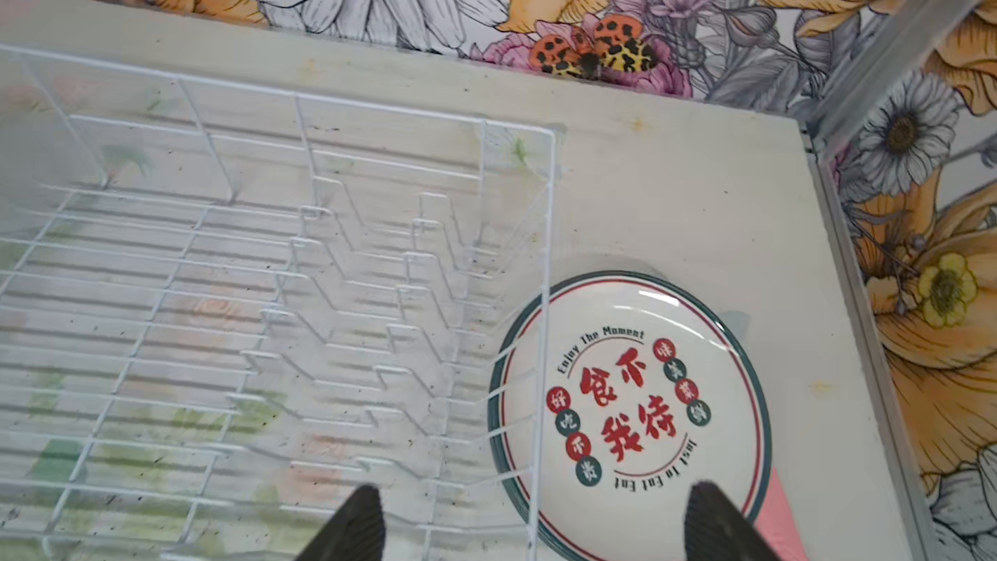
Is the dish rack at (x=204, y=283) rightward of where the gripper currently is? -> No
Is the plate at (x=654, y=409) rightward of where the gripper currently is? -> Yes
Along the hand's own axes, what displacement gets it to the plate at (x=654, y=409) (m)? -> Right 0.092 metres, then down 0.178 metres, then forward 0.199 metres
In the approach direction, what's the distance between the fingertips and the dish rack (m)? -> 0.274 metres
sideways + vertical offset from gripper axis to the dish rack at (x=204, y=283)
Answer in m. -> Left 0.269 metres, then down 0.118 metres
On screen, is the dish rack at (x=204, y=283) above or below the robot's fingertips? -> Above
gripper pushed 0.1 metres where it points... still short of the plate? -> Yes
